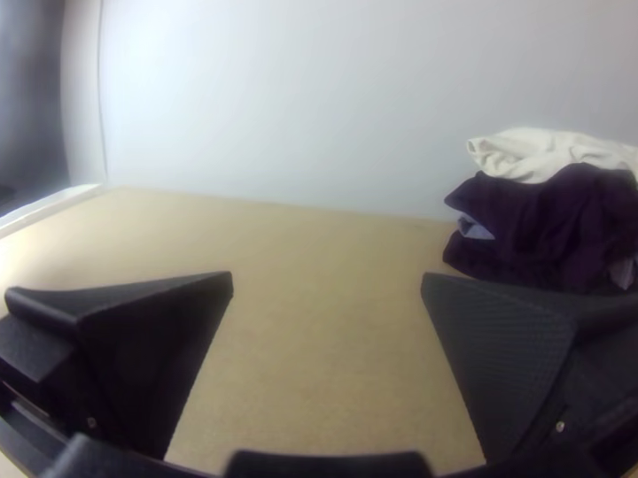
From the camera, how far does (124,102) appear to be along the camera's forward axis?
91.0cm

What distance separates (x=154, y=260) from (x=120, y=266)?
6.1 centimetres

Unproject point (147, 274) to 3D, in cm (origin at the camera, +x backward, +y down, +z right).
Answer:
(-38.5, 5.7, -24.5)

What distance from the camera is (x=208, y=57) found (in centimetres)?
70.3

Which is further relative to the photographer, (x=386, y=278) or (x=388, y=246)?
(x=388, y=246)

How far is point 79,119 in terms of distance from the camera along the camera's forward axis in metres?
1.103

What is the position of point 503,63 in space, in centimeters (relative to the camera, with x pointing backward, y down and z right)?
(-45.8, -34.8, 37.9)

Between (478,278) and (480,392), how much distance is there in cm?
32.1

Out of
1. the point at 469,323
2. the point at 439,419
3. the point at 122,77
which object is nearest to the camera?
the point at 469,323

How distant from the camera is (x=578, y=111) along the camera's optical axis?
427 millimetres

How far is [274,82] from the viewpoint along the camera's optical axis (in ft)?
2.187

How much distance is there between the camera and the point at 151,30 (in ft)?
2.427

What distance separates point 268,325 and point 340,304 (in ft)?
0.271

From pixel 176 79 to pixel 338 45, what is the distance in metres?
0.534

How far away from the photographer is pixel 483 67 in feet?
1.574

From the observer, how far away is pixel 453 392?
0.211m

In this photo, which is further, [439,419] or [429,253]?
[429,253]

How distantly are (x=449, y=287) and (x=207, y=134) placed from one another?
0.860 m

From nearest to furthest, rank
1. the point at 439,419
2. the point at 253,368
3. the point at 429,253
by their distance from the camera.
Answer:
the point at 439,419 → the point at 253,368 → the point at 429,253

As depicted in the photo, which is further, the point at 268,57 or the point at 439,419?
the point at 268,57

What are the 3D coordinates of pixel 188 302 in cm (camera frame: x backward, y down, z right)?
(-7.9, 1.9, -3.7)

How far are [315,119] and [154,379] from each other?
2.241 feet

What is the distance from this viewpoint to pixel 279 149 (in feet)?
2.410
